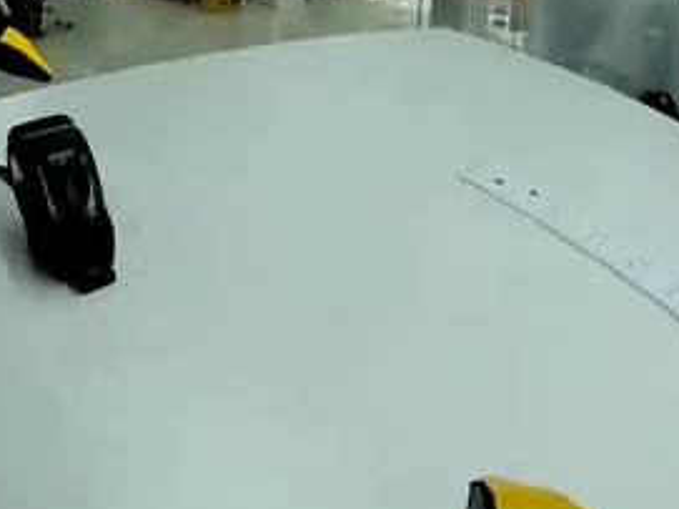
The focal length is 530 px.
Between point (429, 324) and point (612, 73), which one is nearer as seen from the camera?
point (429, 324)

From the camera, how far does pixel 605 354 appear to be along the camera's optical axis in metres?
0.294

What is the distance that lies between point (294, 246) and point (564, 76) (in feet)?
2.256

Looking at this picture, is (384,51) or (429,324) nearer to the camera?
(429,324)

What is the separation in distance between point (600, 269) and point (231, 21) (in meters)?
3.923

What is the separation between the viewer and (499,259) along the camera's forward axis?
35.8 cm

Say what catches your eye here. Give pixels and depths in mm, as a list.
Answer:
- tape measure [61, 194]: 263 mm

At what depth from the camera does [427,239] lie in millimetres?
366

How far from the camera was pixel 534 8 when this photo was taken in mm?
984

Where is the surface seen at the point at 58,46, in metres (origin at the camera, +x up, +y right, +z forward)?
(1.496, -1.915, 3.155)

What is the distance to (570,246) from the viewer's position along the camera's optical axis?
1.261ft

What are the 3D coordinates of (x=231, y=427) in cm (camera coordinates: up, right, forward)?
(-7.8, -4.5, 22.5)

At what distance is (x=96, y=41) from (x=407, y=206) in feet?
11.821

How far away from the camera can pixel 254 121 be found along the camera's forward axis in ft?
1.644

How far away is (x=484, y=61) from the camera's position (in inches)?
31.11

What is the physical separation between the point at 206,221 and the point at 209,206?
0.020 metres

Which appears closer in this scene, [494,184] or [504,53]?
[494,184]

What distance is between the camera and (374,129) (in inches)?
20.11
